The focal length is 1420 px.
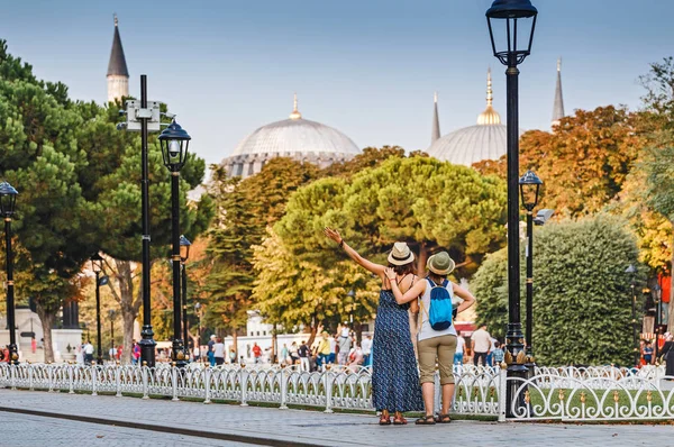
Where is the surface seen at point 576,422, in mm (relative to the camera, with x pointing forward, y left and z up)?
(14047, -2366, -1967)

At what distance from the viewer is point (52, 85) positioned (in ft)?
143

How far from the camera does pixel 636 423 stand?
1410 cm

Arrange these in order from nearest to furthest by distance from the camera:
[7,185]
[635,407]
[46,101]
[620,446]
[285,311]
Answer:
[620,446]
[635,407]
[7,185]
[46,101]
[285,311]

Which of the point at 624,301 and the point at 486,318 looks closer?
the point at 624,301

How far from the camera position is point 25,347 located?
213ft

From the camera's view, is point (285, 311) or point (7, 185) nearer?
point (7, 185)

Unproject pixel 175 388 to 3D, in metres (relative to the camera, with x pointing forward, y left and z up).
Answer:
(20.94, 2.37, -2.42)

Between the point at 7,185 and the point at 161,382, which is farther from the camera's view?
the point at 7,185

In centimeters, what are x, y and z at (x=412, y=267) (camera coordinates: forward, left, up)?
(1398, -74, -44)

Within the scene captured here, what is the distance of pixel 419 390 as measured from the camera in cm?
1402

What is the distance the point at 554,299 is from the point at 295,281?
27.0m

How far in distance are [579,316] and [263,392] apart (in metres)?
26.5

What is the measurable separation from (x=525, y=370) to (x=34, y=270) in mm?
30586

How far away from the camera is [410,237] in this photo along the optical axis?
69.7 meters

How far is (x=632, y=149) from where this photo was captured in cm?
6022

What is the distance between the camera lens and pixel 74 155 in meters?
41.0

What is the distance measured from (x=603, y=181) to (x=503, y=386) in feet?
168

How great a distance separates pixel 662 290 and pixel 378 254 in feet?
46.1

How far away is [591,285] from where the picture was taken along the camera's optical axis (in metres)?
44.0

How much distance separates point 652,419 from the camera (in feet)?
46.7

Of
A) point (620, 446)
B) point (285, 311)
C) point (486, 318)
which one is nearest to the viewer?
point (620, 446)

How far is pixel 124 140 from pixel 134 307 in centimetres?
824
